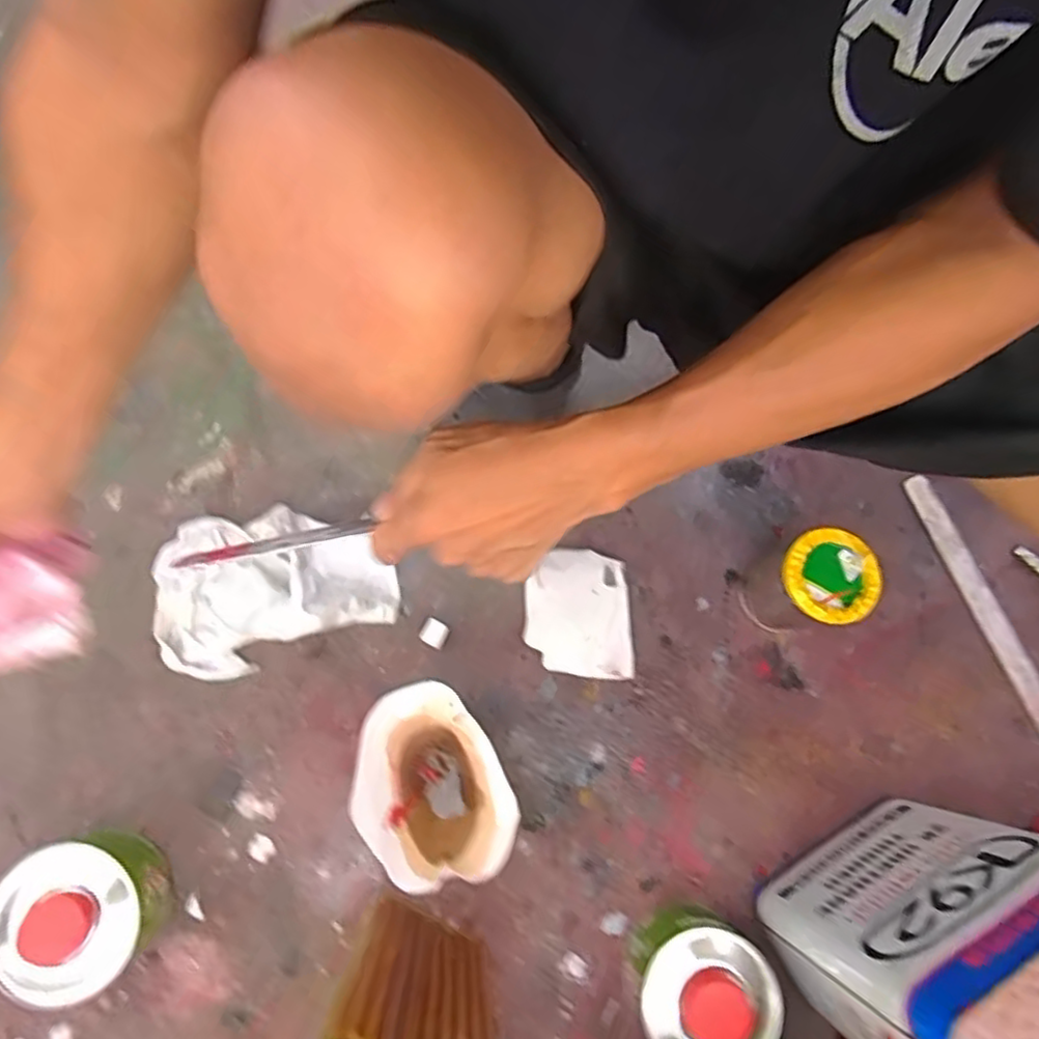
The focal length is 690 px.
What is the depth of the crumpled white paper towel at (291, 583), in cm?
57.7
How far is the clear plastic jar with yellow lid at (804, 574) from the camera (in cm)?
59.6
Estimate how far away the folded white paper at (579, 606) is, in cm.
61.5
